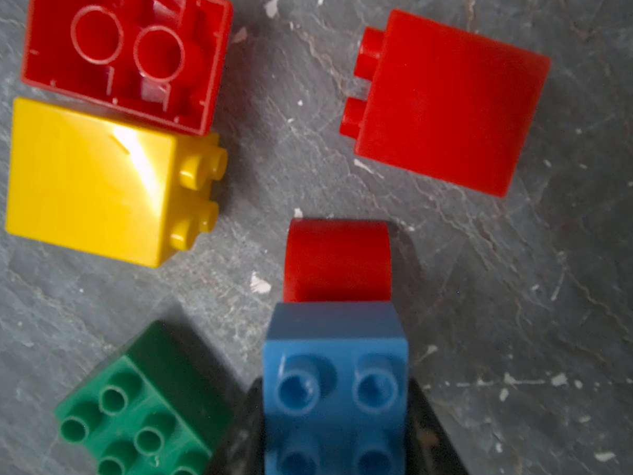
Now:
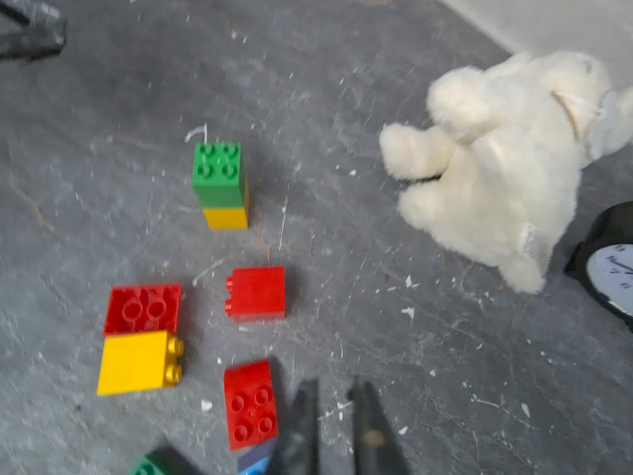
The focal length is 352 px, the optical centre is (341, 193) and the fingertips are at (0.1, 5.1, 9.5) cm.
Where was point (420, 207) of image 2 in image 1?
out of view
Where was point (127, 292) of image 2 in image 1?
out of view
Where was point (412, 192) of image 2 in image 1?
out of view
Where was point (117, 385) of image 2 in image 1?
[48, 233]
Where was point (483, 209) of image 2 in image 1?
out of view
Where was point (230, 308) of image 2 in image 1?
[355, 122]
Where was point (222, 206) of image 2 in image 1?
out of view
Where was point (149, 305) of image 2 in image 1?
[143, 35]
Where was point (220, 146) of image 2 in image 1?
out of view
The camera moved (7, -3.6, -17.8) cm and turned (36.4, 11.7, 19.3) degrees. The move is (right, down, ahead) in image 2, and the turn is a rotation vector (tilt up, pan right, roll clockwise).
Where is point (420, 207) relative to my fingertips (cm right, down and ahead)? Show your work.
In image 1: out of view, so can't triangulate
Estimated depth: about 31.1 cm
Right of the camera = (x - centre x) * depth / focal length = (420 - 341) * 31.1 / 352 = 7.0 cm
Down from the camera = (y - centre y) * depth / focal length = (207 - 193) * 31.1 / 352 = 1.2 cm
From the fingertips = (right, down, depth) - fingertips = (7.0, 1.2, 31.1) - (0.1, 5.1, 9.5) = (6.9, -3.9, 21.6) cm
Is that point where the fingertips would close? no
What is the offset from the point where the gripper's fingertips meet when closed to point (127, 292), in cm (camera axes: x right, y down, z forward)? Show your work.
In image 1: out of view, so can't triangulate
Estimated depth: about 25.5 cm
Right of the camera: about -15.5 cm
Down from the camera: about 6.7 cm
From the fingertips = (right, down, depth) - fingertips = (-15.5, 6.7, 25.5) - (0.1, 5.1, 9.5) = (-15.6, 1.6, 16.0) cm
Is that point where the fingertips would close? no
